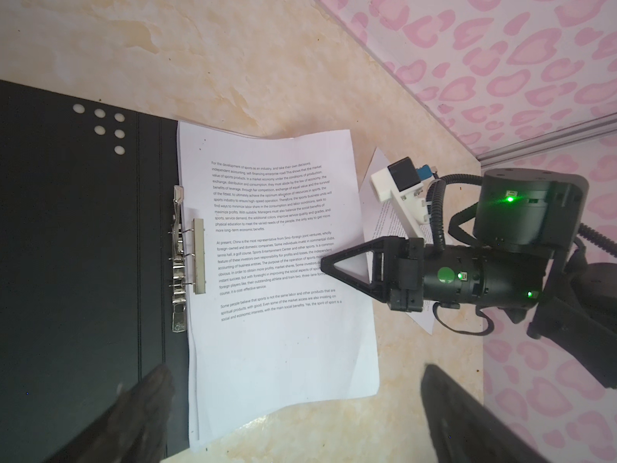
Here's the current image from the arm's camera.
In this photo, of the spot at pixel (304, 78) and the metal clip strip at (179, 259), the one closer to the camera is the metal clip strip at (179, 259).
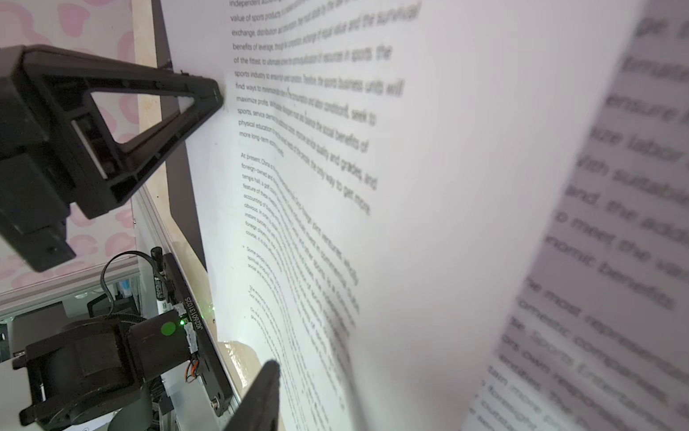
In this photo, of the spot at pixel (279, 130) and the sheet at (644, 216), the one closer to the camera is the sheet at (644, 216).
